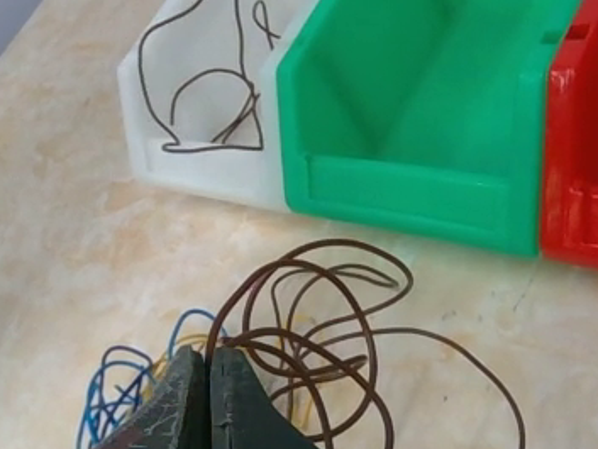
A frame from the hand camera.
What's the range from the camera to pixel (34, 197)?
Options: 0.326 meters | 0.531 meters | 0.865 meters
0.531 meters
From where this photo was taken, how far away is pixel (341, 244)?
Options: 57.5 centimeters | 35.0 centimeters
35.0 centimeters
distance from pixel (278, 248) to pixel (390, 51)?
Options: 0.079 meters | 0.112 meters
0.112 meters
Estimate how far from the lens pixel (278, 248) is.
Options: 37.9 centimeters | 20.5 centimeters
37.9 centimeters
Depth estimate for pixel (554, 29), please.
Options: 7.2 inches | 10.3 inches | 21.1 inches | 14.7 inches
10.3 inches
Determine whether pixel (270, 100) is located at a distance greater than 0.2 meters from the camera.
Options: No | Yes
Yes
